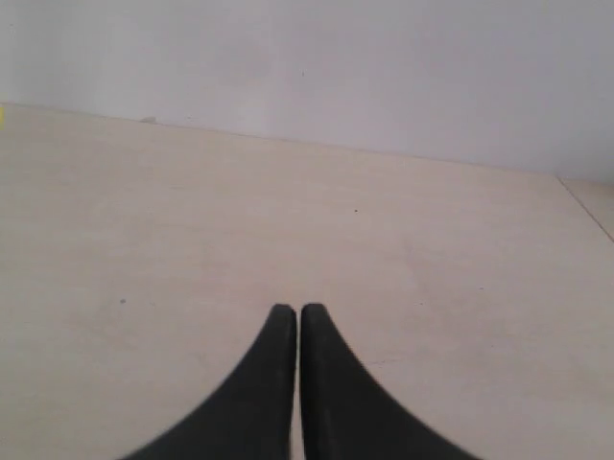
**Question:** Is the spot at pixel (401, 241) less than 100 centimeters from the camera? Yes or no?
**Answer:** Yes.

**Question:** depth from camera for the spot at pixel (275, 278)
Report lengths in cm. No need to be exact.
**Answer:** 43 centimeters.

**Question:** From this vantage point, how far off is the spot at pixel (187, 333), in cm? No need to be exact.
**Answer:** 36 centimeters.

